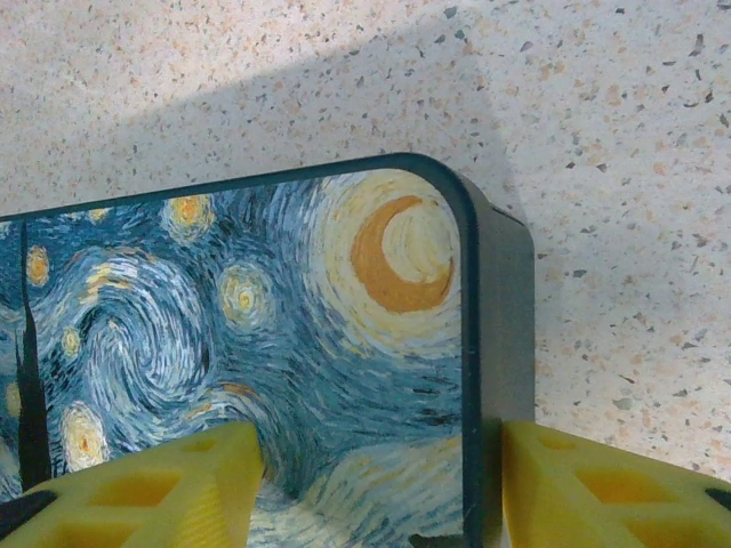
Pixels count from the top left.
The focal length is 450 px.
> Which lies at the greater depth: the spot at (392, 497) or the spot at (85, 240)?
the spot at (85, 240)
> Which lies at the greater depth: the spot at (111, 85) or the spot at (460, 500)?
the spot at (111, 85)
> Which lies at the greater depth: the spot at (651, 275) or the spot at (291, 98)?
the spot at (291, 98)
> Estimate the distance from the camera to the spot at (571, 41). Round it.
13 centimeters
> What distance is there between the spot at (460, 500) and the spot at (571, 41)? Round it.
13 centimeters
